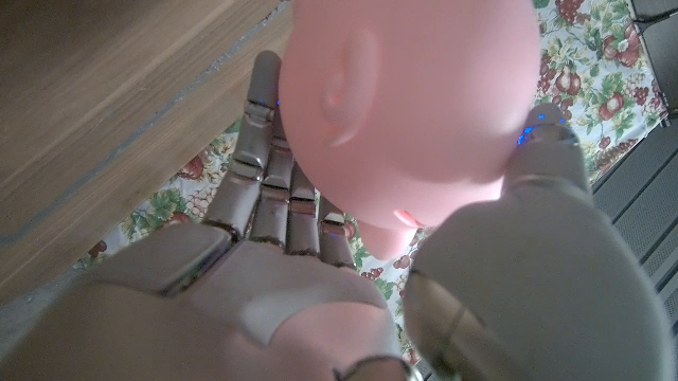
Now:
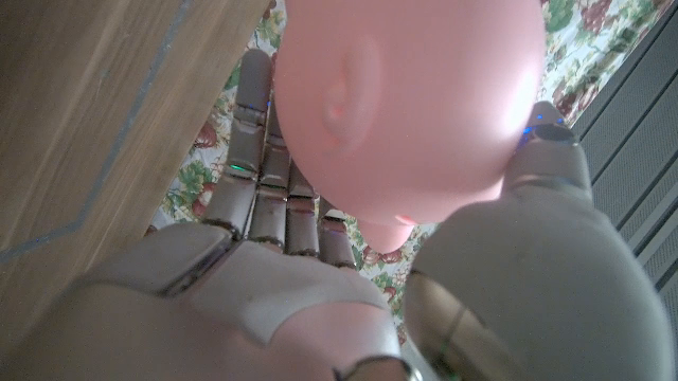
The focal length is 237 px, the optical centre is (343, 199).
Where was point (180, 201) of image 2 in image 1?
[143, 223]
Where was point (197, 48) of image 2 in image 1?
[208, 101]
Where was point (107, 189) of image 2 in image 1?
[67, 206]
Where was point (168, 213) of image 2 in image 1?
[126, 233]
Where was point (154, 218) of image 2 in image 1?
[108, 235]
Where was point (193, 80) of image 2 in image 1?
[195, 124]
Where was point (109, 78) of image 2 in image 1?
[112, 118]
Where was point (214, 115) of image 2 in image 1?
[207, 152]
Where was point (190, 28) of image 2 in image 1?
[206, 87]
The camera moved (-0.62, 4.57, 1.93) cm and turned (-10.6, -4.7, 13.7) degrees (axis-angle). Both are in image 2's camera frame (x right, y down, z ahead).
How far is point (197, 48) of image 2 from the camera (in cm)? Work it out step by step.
Same point in image 1: (208, 101)
Lens distortion: small, but non-square pixels can throw off triangulation
Depth: about 36.3 cm
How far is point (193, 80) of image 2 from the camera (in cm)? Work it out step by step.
Same point in image 1: (195, 124)
Lens distortion: small, but non-square pixels can throw off triangulation
Depth: about 40.5 cm
